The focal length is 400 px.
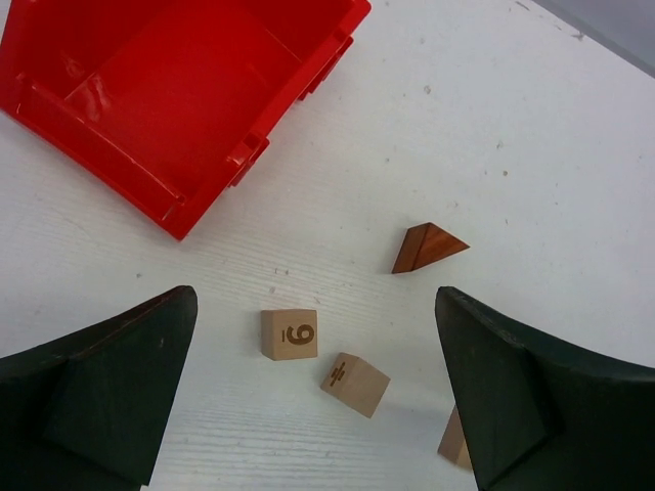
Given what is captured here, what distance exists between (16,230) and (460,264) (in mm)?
313

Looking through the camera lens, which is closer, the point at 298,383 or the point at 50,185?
the point at 50,185

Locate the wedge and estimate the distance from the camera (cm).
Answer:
(429,249), 29.8 cm

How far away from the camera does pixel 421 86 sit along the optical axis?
1.151 feet

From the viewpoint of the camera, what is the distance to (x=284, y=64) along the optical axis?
0.30 m

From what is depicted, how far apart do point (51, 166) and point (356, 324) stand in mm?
221

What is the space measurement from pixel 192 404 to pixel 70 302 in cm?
9.4

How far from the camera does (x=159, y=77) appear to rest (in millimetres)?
261

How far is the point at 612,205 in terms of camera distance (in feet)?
1.44

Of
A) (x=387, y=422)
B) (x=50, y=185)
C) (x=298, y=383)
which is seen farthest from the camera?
(x=387, y=422)

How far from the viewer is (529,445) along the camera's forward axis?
0.08 metres

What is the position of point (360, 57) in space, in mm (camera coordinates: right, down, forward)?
(22, -158, 329)

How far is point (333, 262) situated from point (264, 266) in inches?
2.04

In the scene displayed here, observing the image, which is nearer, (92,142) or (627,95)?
(92,142)

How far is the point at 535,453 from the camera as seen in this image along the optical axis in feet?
0.26

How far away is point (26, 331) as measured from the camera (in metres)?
0.22

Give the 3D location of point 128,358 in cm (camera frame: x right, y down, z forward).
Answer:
(-5.2, 2.8, 10.1)

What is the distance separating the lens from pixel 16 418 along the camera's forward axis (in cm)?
6.6
